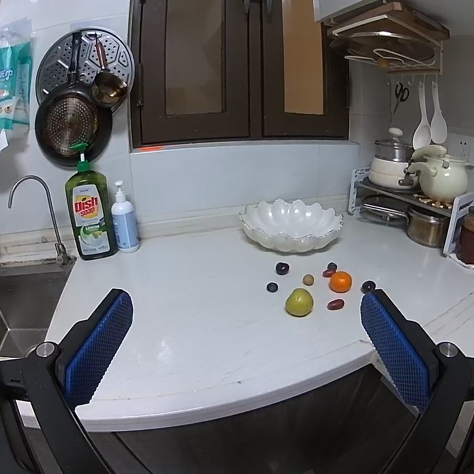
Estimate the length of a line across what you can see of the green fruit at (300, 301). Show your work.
Actual size: about 4.9 cm
Endpoints: (291, 314), (308, 291)
Size in pixels = sqrt((308 - 291)^2 + (314 - 291)^2) = 29 px
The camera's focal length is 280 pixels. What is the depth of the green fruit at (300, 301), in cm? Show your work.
Depth = focal length * actual size / size in pixels = 280 * 4.9 / 29 = 47.3 cm
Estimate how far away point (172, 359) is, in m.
0.359
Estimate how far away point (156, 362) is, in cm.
35.1
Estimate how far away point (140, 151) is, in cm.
72.5
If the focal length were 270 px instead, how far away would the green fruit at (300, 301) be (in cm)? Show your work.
Depth = focal length * actual size / size in pixels = 270 * 4.9 / 29 = 45.6 cm
